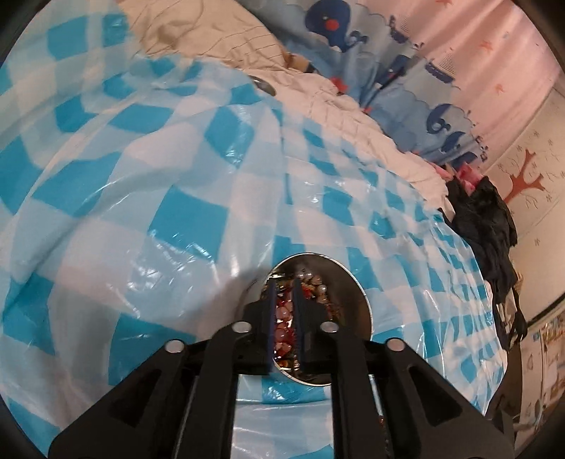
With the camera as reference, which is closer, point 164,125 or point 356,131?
point 164,125

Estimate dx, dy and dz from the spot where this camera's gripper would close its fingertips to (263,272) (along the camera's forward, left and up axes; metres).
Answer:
(0.051, 0.014, -0.001)

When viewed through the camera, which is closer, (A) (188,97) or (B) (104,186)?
(B) (104,186)

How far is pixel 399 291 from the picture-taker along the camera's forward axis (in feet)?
0.80

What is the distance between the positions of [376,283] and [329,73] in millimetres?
897

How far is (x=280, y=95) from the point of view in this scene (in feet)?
1.63

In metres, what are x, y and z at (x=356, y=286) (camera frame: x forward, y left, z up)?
(0.167, -0.062, -0.046)

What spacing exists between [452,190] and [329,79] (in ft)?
2.73

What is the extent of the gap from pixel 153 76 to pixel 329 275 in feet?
1.33

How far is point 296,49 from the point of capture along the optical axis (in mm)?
679

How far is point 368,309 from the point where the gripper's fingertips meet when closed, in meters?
0.08

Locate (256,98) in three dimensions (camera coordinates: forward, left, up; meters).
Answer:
(0.254, 0.032, 0.178)

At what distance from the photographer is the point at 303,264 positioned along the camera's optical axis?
167mm

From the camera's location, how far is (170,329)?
12.0 cm

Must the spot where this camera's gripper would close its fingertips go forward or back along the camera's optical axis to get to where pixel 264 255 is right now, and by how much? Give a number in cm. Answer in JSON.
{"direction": "forward", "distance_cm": 5.9}

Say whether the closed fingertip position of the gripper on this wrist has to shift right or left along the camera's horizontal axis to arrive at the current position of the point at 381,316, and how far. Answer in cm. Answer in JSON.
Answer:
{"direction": "right", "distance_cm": 10.9}

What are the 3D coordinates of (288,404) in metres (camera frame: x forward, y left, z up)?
(0.124, -0.006, -0.130)

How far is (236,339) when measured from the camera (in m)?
0.07

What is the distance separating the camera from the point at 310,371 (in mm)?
64

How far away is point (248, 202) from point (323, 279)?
0.321 feet

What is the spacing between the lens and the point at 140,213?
0.13 metres

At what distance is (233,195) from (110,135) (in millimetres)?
133

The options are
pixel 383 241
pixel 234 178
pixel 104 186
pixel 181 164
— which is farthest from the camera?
pixel 383 241

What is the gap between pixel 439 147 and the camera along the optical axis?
0.95m

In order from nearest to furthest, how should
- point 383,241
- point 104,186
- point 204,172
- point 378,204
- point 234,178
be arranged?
point 104,186
point 204,172
point 234,178
point 383,241
point 378,204

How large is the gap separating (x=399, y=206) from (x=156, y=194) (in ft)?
1.59

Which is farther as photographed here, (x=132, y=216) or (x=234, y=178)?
(x=234, y=178)
